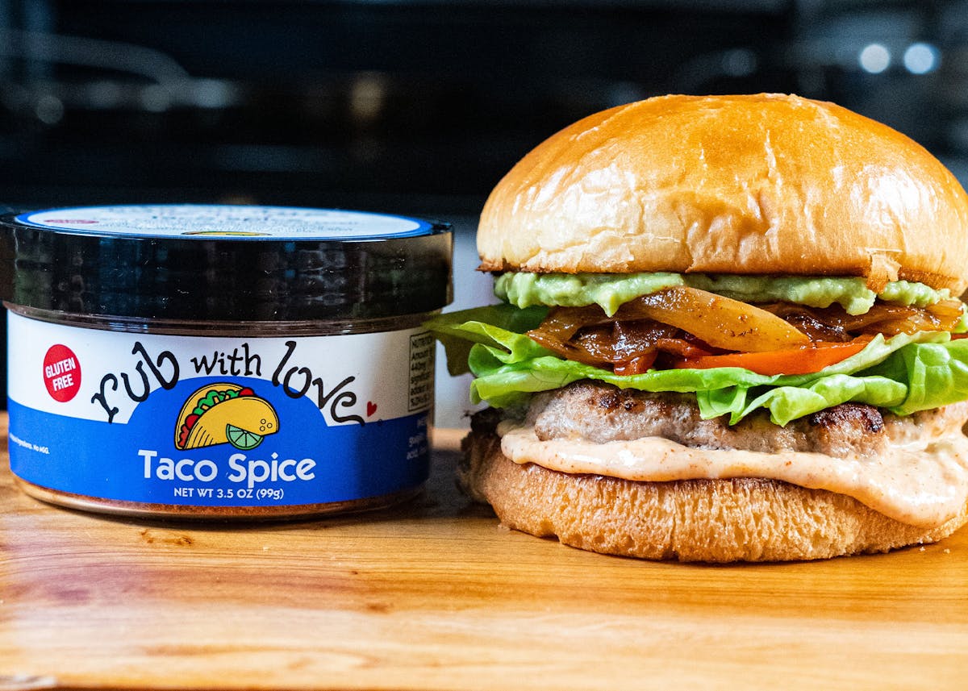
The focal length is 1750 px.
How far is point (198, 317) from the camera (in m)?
0.36
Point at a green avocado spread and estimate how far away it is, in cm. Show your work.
Position in the image: (718, 285)
Endpoints: (494, 289), (947, 293)
Span in pixels = sqrt((947 - 494)**2 + (293 - 289)**2) = 453 px
Actual span ~ 9.3 cm
Depth = focal length * actual span / span in pixels = 1750 * 9.3 / 453 = 35.9 cm
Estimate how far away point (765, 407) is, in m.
0.36
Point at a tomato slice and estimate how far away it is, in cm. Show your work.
Position in the image: (782, 358)
Endpoints: (676, 366), (867, 343)
Span in pixels = sqrt((867 - 676)**2 + (366 - 343)**2) = 192 px
Actual span ~ 4.0 cm
Depth = focal length * actual span / span in pixels = 1750 * 4.0 / 192 = 36.5 cm
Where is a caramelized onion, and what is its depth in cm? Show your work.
Position in the image: (715, 320)
Endpoints: (625, 303), (809, 342)
Span in pixels = sqrt((809 - 625)**2 + (342 - 303)**2) = 188 px
Actual span ~ 3.8 cm
Depth = focal length * actual span / span in pixels = 1750 * 3.8 / 188 = 35.4 cm
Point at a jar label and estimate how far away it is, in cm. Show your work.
Position in the image: (219, 414)
Endpoints: (10, 409), (429, 420)
Span in pixels = sqrt((429 - 10)**2 + (420 - 409)**2) = 419 px
Actual span ~ 8.9 cm
Depth = focal length * actual span / span in pixels = 1750 * 8.9 / 419 = 37.2 cm
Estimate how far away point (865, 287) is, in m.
0.36
